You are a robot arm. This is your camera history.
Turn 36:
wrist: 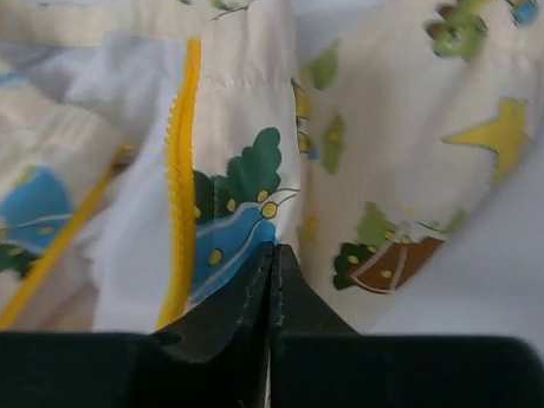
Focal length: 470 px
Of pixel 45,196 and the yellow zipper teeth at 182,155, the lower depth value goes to the yellow zipper teeth at 182,155.
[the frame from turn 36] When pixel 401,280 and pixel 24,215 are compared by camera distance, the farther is pixel 24,215.
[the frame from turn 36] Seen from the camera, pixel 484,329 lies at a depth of 21.7 cm.
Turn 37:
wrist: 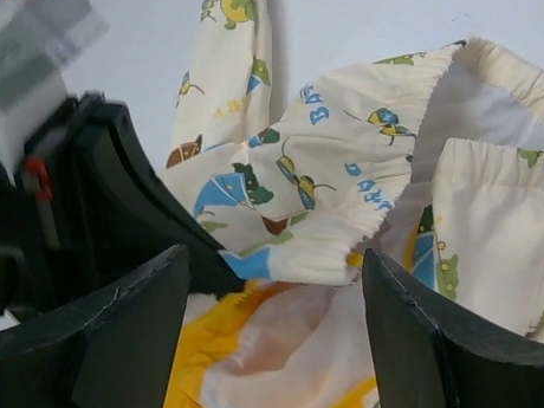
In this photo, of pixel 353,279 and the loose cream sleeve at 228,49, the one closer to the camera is pixel 353,279.
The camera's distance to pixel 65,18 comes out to 16.6 cm.
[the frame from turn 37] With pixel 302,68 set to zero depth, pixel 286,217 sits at -12.7 cm.
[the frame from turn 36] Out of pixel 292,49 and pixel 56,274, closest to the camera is pixel 292,49.
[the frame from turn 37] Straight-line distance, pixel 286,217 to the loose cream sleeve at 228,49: 22.5 cm.
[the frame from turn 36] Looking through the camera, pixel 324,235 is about 21.2 cm away.
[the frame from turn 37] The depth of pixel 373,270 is 12.5 cm.
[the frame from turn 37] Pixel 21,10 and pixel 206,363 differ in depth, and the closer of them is pixel 21,10.
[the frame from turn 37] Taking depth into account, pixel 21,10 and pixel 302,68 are 32.3 cm apart.
